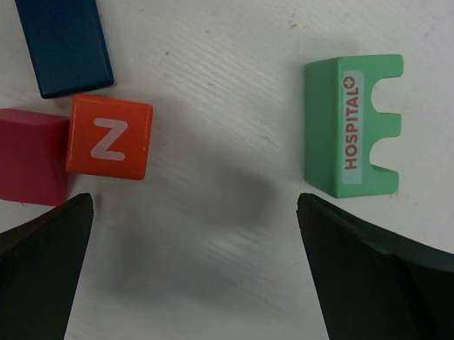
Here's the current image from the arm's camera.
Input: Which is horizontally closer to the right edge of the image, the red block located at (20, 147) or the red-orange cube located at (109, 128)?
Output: the red-orange cube
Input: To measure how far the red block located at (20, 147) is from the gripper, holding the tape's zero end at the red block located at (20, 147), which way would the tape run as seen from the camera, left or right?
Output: right
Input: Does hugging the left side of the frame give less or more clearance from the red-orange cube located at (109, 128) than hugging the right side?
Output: less
